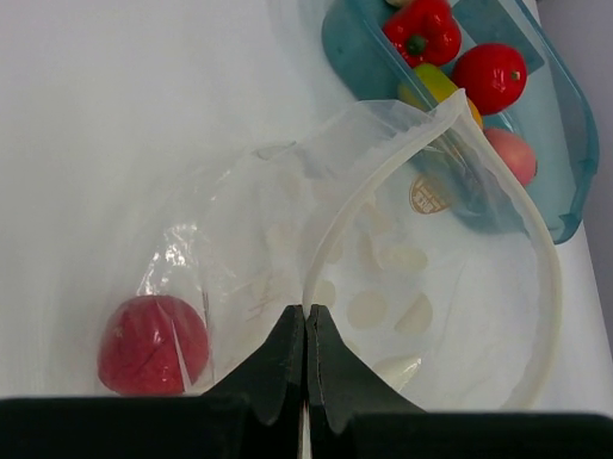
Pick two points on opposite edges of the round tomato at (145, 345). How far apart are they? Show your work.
Real span: about 6.5 cm
Edge pixels: (101, 345), (208, 345)
Span in the image = 208 - 101 = 107 px
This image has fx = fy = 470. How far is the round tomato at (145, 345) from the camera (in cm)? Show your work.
Distance = focal length * real span / span in the image = 470 * 6.5 / 107 = 28.6 cm
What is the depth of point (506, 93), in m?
0.511
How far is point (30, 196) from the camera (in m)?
0.298
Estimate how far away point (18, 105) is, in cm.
30.5
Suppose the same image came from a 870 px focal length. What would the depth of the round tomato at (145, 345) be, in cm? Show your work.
Distance = focal length * real span / span in the image = 870 * 6.5 / 107 = 52.9 cm
